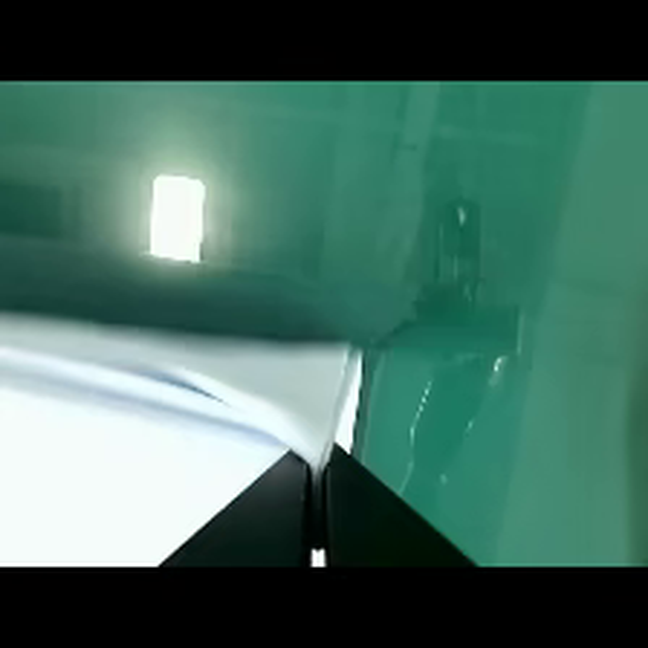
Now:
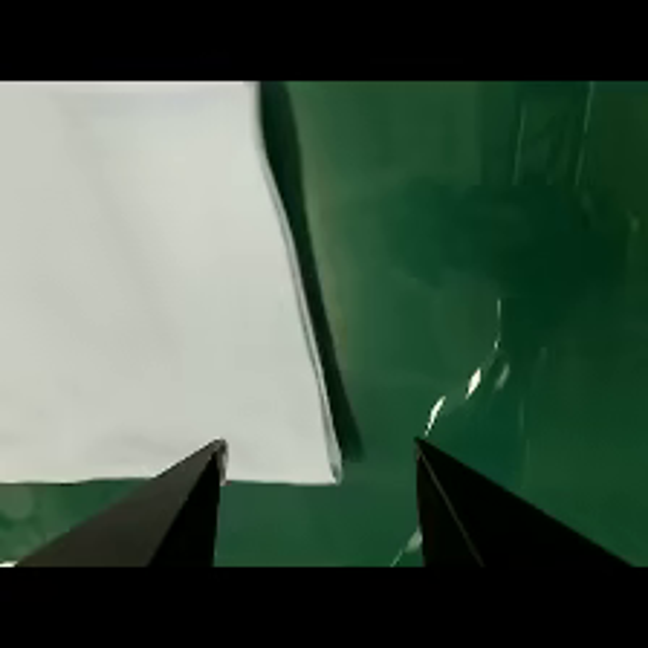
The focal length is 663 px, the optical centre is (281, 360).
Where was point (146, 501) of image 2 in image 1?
on the gripper
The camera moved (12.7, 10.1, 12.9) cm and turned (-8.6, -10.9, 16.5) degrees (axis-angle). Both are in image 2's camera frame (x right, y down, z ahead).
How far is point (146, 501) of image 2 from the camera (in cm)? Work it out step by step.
Same point in image 1: it moves with the camera, so can't triangulate
Estimated depth ~ 12.9 cm
